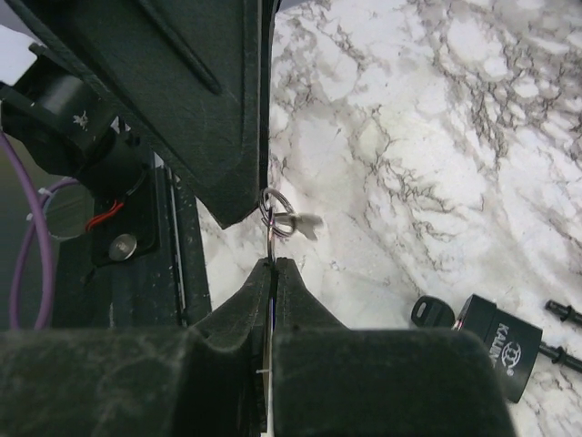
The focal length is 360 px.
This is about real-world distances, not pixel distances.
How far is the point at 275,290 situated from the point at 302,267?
207 millimetres

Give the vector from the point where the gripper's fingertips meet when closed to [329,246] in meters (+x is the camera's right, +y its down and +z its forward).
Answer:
(0.038, 0.003, 0.169)

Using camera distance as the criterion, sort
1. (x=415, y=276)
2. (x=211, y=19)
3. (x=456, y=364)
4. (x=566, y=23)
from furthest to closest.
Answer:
(x=566, y=23) → (x=415, y=276) → (x=211, y=19) → (x=456, y=364)

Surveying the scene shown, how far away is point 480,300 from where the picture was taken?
0.802ft

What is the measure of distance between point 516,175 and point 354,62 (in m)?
0.228

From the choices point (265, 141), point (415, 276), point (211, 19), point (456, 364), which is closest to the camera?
point (456, 364)

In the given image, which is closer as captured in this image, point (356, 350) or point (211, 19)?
point (356, 350)

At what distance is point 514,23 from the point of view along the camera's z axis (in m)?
0.409

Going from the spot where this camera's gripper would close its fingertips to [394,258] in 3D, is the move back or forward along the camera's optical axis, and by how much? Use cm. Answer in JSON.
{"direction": "forward", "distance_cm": 15.1}

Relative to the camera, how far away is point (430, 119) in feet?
1.195

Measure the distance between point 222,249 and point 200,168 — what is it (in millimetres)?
246

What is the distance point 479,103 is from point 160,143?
1.189 ft

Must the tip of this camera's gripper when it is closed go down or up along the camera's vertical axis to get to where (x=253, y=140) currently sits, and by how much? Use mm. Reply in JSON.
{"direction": "up", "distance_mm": 43}

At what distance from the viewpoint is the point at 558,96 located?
13.65 inches

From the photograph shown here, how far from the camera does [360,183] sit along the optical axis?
0.344 meters

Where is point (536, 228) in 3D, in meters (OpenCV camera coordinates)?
(0.198, 0.006, 0.287)

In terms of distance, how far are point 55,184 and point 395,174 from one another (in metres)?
0.393

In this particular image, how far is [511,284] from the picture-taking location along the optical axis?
270 mm

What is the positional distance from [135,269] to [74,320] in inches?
2.77

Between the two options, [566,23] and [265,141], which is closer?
[265,141]

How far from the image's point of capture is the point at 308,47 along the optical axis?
46.3 centimetres

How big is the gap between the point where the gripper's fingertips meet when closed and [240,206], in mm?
51

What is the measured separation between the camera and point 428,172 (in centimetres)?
33.4

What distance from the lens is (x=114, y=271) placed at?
35.1 cm

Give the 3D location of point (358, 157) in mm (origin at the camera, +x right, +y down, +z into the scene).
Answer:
(65, -64, 360)

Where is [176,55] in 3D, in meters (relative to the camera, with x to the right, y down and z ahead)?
(-0.031, -0.044, 0.095)

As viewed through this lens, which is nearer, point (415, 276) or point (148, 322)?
point (415, 276)
